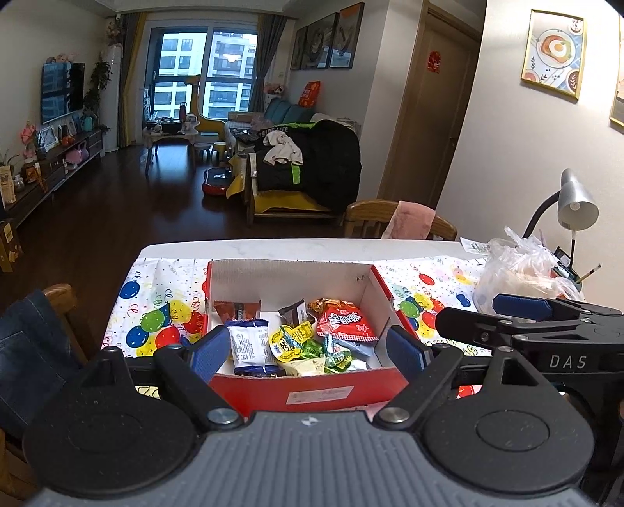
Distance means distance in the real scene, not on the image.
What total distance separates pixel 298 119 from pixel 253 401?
3.093 metres

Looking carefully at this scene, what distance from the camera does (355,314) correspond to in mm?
491

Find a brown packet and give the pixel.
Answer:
(237, 311)

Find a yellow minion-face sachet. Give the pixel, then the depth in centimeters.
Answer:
(291, 339), 42.2 centimeters

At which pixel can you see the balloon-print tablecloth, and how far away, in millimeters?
[156,312], 453 millimeters

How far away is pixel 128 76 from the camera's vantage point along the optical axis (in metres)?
3.129

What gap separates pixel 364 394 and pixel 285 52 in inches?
189.33

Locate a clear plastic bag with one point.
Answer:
(518, 269)

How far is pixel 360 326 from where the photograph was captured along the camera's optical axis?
1.517 feet

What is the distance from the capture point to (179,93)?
3.873 meters

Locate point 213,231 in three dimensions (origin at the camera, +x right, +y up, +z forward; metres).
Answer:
(-0.708, 0.213, 2.087)

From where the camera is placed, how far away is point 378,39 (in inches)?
67.69

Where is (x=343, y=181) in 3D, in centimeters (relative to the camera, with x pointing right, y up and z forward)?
(24.9, 57.9, 210.5)

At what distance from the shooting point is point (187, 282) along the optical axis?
0.533 metres

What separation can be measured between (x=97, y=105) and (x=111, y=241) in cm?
284.6

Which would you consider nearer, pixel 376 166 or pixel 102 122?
pixel 376 166

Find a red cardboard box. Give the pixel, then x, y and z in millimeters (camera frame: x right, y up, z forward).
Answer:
(312, 393), at (3, -155, 316)

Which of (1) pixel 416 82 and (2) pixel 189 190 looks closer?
(1) pixel 416 82

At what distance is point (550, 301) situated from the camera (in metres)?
0.175

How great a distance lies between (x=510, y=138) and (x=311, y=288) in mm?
1109

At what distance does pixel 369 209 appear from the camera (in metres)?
1.002
